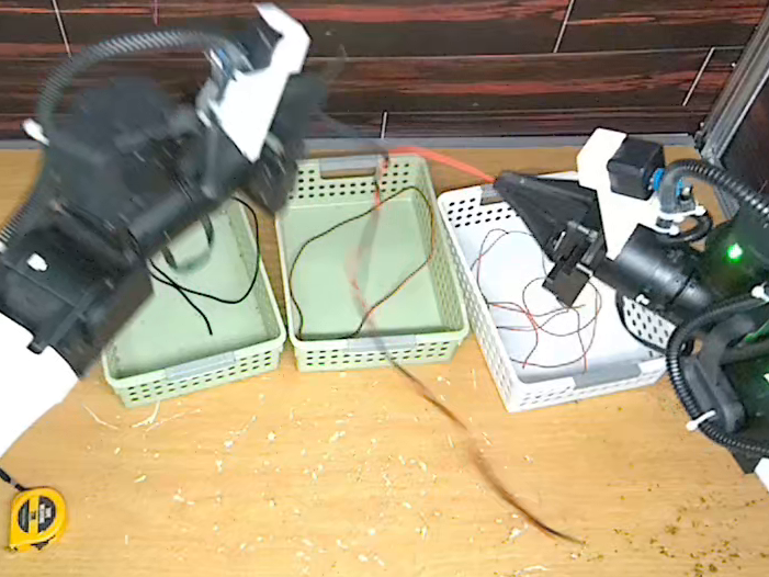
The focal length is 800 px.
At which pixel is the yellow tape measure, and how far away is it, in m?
(36, 516), 0.859 m
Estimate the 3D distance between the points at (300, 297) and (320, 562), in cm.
32.8
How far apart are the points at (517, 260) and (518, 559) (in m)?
0.381
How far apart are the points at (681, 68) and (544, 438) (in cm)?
59.0
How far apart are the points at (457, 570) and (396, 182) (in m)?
0.507
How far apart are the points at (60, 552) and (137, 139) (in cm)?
58.8
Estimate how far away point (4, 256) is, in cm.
48.2
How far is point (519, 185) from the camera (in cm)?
62.4
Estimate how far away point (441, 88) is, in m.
1.186
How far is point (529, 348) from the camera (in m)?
0.996
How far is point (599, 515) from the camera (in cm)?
87.6
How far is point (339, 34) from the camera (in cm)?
109.1
